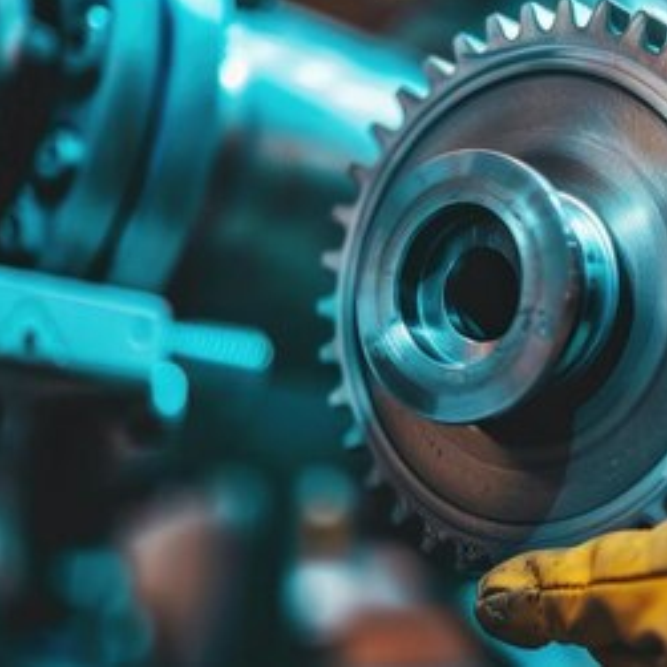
Estimate how far the machine part at pixel (562, 285) lies from the point at (25, 301) in the physical scene. In centimetres, please.
26.5

Which is further off, the point at (41, 251) or the machine part at pixel (562, 285)?
point at (41, 251)

Depth of the point at (25, 301) from the viewer? In centimetres, please.
109.4

Is it more than 71 cm from the camera to the point at (235, 264)? True or false?
true

what depth is the point at (445, 120) at
In centimetres, please.
111.8

